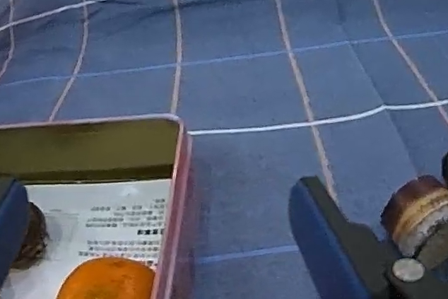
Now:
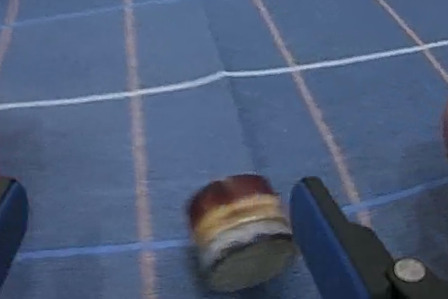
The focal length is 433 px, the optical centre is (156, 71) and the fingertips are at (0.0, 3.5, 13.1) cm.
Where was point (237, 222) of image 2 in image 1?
[436, 206]
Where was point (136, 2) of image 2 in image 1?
[295, 47]
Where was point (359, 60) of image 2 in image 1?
out of view
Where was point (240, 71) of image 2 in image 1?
[396, 105]
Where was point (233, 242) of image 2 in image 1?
[438, 220]
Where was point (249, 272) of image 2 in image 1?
[437, 251]
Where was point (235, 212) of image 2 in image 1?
[432, 201]
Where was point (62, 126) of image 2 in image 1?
[257, 150]
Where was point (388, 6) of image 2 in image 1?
out of view
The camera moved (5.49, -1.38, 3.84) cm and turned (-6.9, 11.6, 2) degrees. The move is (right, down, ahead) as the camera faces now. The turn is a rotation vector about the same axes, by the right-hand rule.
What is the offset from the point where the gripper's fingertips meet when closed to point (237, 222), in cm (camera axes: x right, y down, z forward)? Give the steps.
Same point in image 1: (436, 206)
Lens distortion: too large to triangulate
Depth ≈ 13.2 cm
Right of the camera ≈ 2.6 cm
Down from the camera ≈ 4.9 cm
Offset = (right, down, depth) - fingertips = (2.6, 4.9, 13.2) - (0.0, 3.5, 13.1) = (2.6, 1.4, 0.1) cm
Between the fingers? maybe
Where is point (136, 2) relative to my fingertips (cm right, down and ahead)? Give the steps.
Same point in image 1: (295, 47)
Lens distortion: too large to triangulate
Depth ≈ 30.5 cm
Right of the camera = (x - centre x) · depth / focal length = (136 - 156) · 30.5 / 433 = -1.4 cm
Down from the camera = (y - centre y) · depth / focal length = (2 - 71) · 30.5 / 433 = -4.9 cm
Offset = (right, down, depth) - fingertips = (-1.4, -4.9, 30.5) - (0.0, 3.5, 13.1) = (-1.4, -8.4, 17.4) cm
Between the fingers? no
